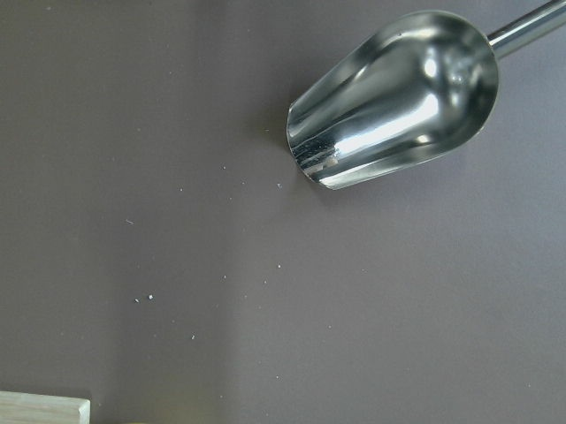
For this image, determine the depth of the spot at (432, 275). Reply in plain English.
Roughly 0.323m.
depth of the spot at (162, 141)
Reply in plain English.
I'd estimate 0.318m.
Tell me the distance from the viewpoint to the spot at (373, 264). Reply in plain English.
The depth is 0.323m.
Give an estimate of the distance between the spot at (373, 230) and the spot at (432, 275). Reply in plain English.
approx 0.058m
what depth is the spot at (57, 397) at
Reply in plain English.
About 0.320m from the camera.
Measure the straight-line distance from the spot at (162, 141) to the spot at (373, 264). Reply in plain English.
They're about 0.191m apart.
